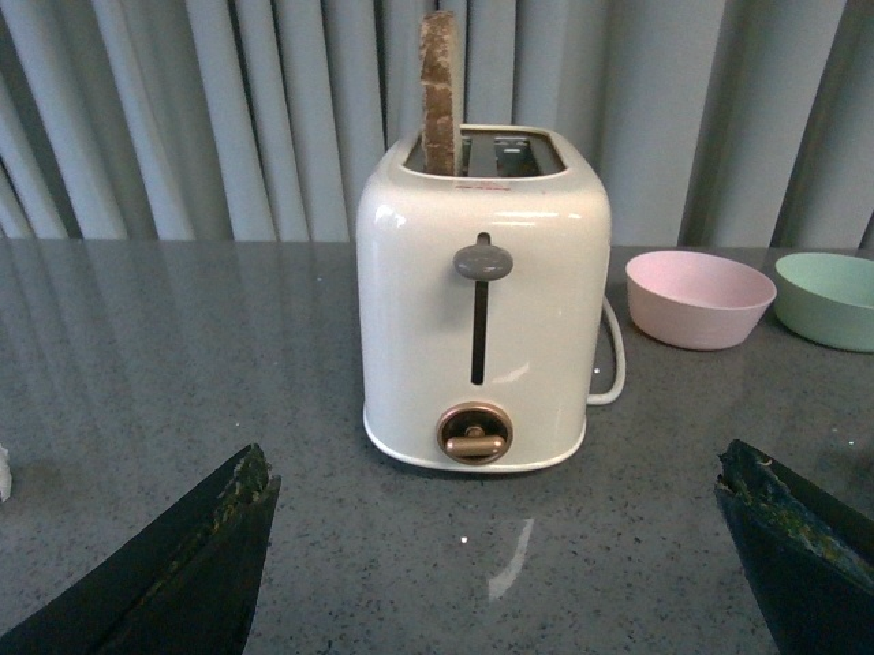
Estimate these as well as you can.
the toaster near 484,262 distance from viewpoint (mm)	214
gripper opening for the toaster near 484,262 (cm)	11.8
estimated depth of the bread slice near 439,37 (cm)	28.0
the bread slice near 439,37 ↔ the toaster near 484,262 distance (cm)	14.2
